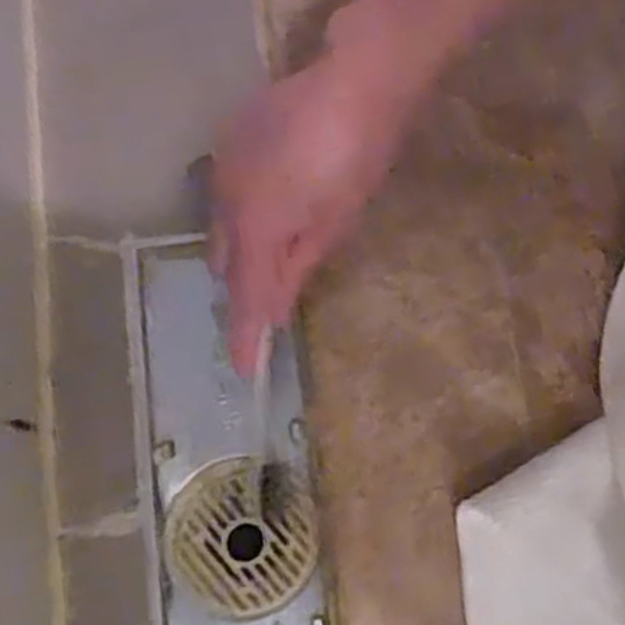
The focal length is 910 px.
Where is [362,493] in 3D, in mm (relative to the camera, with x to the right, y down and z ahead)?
(23, 82, 425)

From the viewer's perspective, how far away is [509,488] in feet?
1.339

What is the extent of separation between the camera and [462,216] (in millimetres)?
453

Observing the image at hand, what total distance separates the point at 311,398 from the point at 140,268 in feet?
0.371

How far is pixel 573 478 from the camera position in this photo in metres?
0.402

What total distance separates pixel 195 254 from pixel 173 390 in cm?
7.0

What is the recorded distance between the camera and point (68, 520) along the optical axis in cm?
44.4

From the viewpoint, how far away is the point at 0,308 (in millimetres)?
468

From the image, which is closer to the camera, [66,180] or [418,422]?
[418,422]

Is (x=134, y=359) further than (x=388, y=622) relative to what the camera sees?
Yes

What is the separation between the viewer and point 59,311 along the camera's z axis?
471mm

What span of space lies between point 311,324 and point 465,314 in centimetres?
7.6

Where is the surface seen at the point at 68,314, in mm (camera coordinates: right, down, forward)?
(-120, 0, 471)

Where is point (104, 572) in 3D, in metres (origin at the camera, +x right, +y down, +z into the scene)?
(-0.094, 0.118, 0.443)

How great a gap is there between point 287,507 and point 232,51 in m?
0.243

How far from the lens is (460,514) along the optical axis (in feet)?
1.349

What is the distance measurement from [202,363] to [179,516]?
0.241 feet

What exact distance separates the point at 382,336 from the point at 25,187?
194 millimetres

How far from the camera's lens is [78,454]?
0.456m

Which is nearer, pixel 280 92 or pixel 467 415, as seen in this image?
pixel 467 415

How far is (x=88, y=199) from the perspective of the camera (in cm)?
48.0
